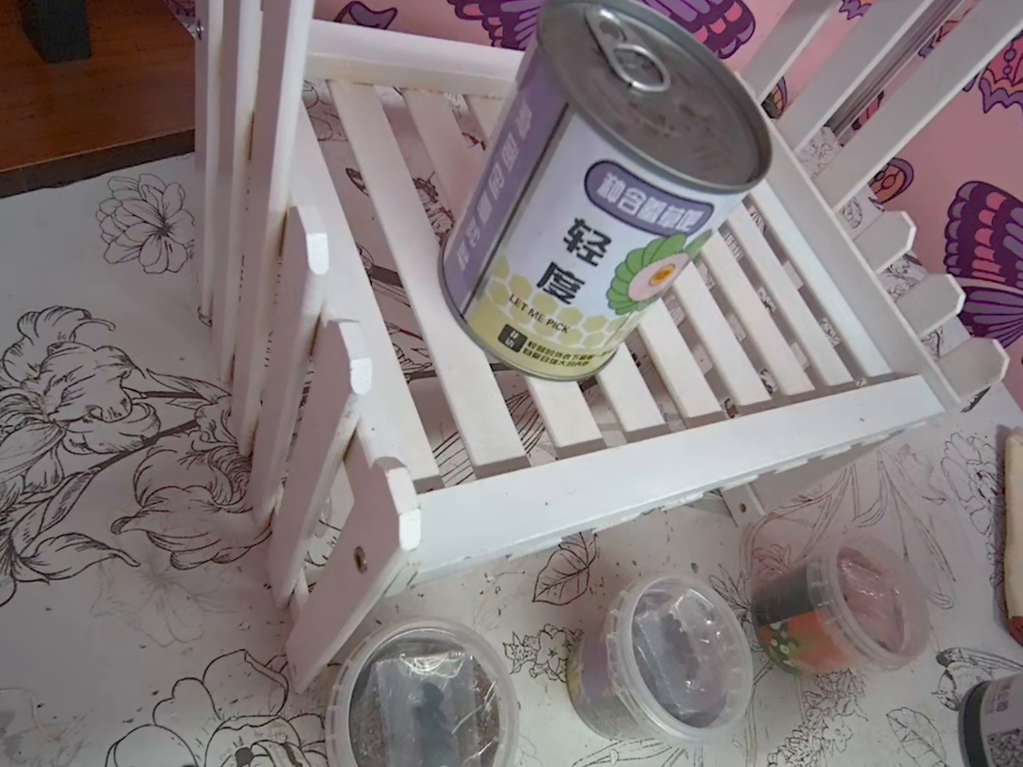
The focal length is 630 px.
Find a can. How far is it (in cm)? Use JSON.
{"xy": [629, 154], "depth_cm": 15.3}
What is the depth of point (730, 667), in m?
0.282
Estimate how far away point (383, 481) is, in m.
0.140
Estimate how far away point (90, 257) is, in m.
0.319
